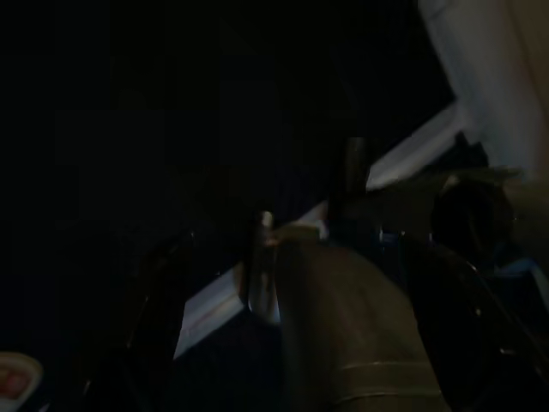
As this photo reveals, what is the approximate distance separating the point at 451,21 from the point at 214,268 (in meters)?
0.68

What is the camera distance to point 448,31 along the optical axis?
2.267 ft

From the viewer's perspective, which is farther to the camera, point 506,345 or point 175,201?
point 175,201

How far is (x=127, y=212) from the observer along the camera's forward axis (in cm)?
62.1

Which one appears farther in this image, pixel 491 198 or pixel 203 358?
pixel 203 358

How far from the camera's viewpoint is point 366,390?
139 millimetres

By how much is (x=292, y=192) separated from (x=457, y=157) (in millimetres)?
367

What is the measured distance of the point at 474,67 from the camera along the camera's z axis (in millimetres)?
714

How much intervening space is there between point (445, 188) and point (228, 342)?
513 mm

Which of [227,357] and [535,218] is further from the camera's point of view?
[227,357]

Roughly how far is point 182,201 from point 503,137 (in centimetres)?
68.5

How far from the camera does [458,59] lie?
27.74 inches

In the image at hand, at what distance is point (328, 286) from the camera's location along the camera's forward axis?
0.21 meters

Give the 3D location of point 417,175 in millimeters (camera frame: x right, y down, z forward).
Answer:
(294, -64, 716)

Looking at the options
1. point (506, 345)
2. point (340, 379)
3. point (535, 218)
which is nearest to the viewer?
point (506, 345)

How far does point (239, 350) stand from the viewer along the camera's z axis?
0.69 meters

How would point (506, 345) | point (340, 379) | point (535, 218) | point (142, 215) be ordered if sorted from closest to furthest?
point (506, 345)
point (340, 379)
point (535, 218)
point (142, 215)

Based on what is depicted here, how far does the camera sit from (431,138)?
0.71 m

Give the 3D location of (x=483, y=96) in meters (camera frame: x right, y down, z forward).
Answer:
(0.439, -0.231, 0.727)

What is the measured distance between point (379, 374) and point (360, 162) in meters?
0.56

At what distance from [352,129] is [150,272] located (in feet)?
2.12

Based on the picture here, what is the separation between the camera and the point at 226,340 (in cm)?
68.4

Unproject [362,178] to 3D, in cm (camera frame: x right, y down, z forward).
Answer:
(16.9, -5.5, 67.1)
